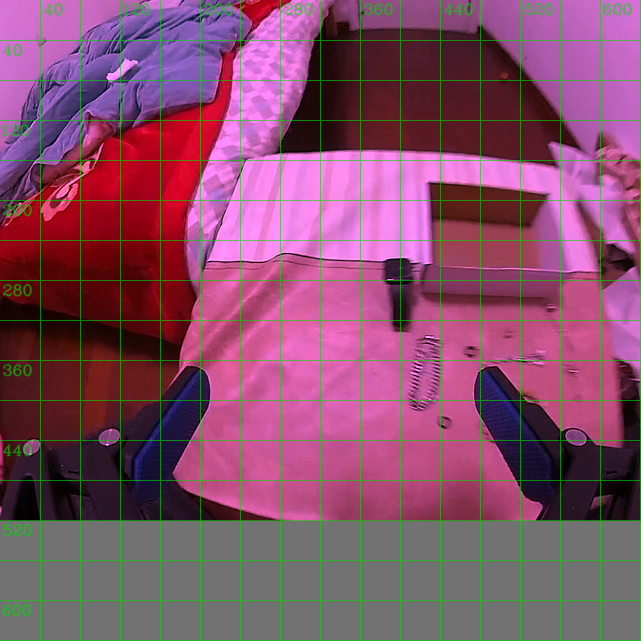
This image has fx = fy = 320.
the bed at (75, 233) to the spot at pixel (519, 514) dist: 805 millimetres
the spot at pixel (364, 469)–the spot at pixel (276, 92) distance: 726 millimetres
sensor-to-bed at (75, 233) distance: 484 millimetres
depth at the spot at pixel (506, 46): 1424 millimetres
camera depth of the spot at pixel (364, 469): 285 millimetres
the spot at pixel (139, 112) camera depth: 627 millimetres
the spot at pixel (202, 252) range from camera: 459 millimetres
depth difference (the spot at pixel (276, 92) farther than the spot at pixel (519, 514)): 445 millimetres
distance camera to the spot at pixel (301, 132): 1288 millimetres
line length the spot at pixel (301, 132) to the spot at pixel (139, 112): 771 millimetres
